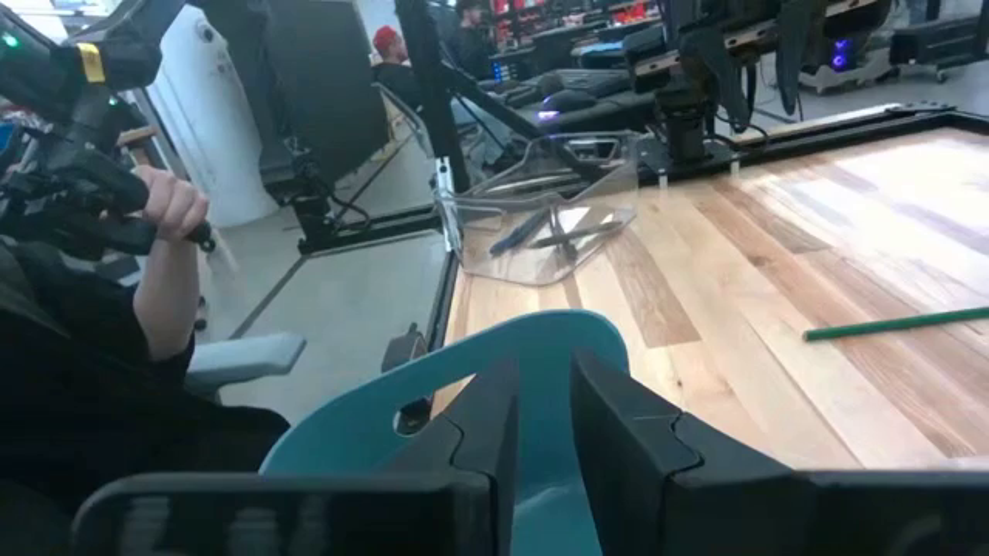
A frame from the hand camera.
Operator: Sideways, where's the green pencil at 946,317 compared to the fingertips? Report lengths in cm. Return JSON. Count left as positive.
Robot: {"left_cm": -33.5}
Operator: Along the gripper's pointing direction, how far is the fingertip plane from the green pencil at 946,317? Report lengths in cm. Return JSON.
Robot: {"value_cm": 25.3}
